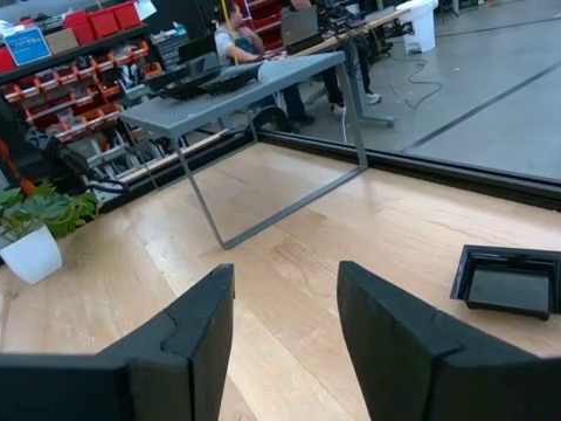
What margin of depth does the spot at (96, 117) have over the spot at (47, 227)? No need to be exact. Reply in plain English.

The spot at (96, 117) is farther by 148 cm.

Determine whether the spot at (468, 76) or the spot at (540, 337) is closer to the camera. Reply in plain English.

The spot at (540, 337) is nearer the lens.

Depth-wise, the spot at (220, 302) or the spot at (268, 188): which comes first? Reply in plain English.

I'd say the spot at (220, 302).

